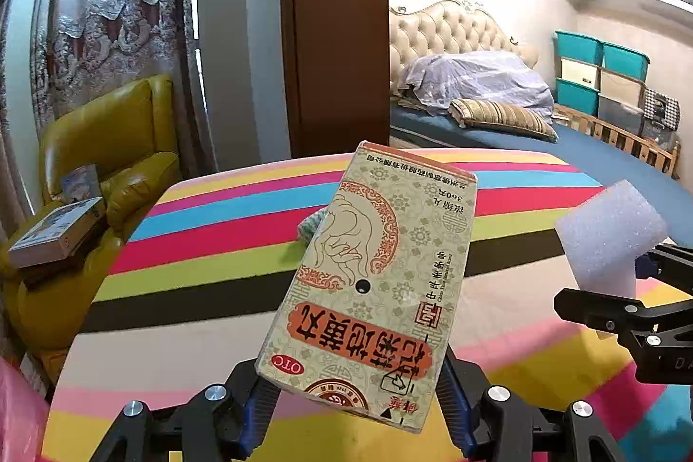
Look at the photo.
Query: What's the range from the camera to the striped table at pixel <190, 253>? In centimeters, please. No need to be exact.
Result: about 27cm
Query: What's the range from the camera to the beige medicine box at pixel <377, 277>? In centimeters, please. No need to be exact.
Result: about 9cm
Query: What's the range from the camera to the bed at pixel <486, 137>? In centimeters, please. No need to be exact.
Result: about 115cm
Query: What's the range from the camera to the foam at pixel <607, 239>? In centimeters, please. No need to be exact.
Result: about 12cm
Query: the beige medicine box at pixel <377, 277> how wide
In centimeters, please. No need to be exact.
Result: about 5cm
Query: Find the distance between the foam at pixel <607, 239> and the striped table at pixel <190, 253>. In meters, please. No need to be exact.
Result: about 0.34m
